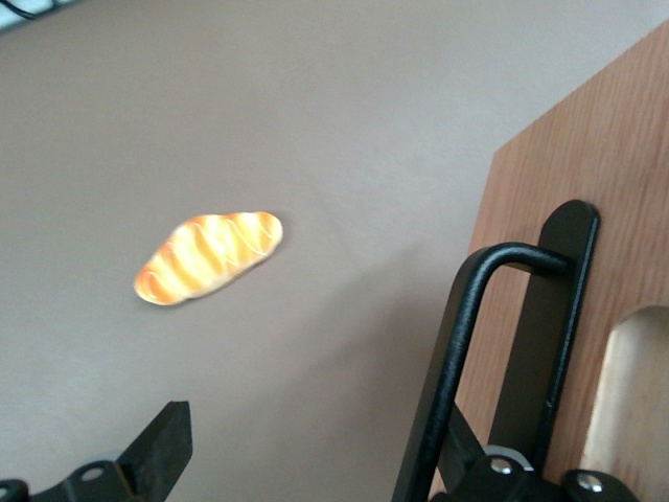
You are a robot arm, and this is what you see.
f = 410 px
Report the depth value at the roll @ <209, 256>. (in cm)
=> 34.4 centimetres
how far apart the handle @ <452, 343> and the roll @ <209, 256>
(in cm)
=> 26.4 centimetres
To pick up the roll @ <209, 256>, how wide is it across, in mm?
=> 65 millimetres
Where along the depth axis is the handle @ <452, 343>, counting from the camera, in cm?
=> 12.4 centimetres
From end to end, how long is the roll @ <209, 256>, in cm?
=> 13.0 centimetres
